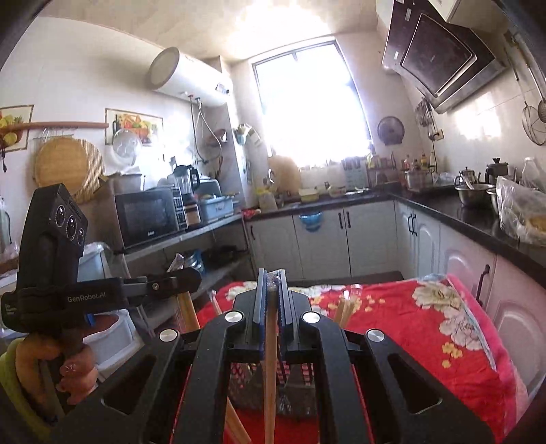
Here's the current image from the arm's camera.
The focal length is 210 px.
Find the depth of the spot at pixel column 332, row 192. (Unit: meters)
Close to 1.9 m.
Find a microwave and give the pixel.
column 147, row 215
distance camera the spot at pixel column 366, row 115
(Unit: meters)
The camera is 1.8 m from the spot at pixel column 366, row 115.
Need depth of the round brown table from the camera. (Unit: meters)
This image doesn't seem to have a round brown table in it.
